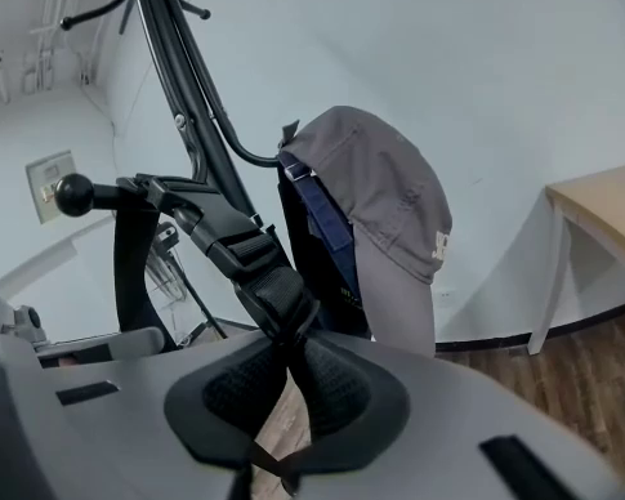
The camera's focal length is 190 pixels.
[request] Is the grey fabric at column 380, row 200 nearer than 30 centimetres to the camera or not?
[reply] Yes.
[request] Estimate depth: pixel column 192, row 340. (in cm) A rough figure will do. Write numbers in words.
[reply] Two hundred nine centimetres.
[request] If you measured straight from pixel column 295, row 67 to the grey fabric at column 380, row 200 with a ruler, what would you get? (in cm) A rough figure will do. Write numbers in words.
[reply] Seventy-one centimetres.
[request] Pixel column 257, row 119 or pixel column 356, row 126: which one is farther away from the camera?
[reply] Pixel column 257, row 119.
